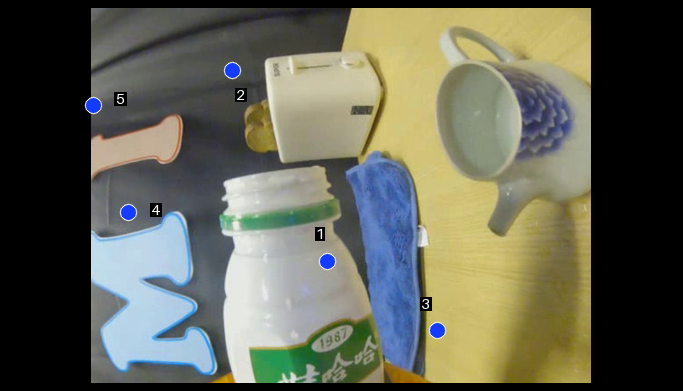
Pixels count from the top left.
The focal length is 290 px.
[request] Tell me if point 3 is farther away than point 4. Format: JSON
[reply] {"result": false}
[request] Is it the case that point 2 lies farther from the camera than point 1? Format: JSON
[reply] {"result": true}
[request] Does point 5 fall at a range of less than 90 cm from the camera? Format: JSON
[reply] {"result": true}
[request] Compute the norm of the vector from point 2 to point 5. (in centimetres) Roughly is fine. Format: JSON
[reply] {"result_cm": 39}
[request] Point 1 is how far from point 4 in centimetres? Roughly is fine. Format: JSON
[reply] {"result_cm": 56}
